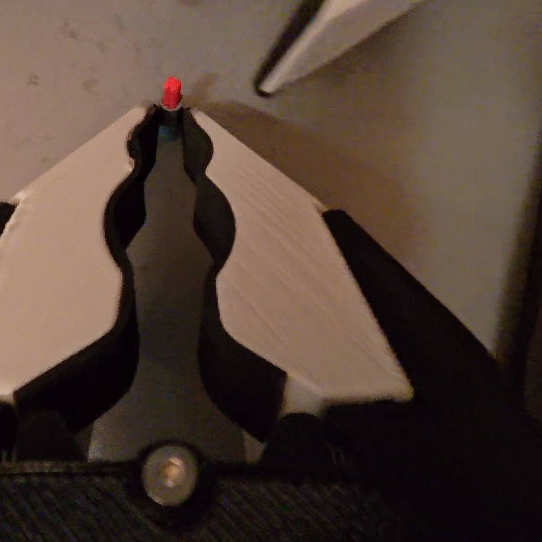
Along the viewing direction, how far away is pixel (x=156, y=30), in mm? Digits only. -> 151
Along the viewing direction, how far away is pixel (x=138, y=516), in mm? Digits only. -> 54
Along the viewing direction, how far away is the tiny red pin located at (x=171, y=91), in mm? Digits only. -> 134
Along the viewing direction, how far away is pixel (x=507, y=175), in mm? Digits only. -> 208
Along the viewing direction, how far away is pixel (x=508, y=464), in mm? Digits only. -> 69
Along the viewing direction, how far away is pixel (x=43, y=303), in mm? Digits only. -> 73
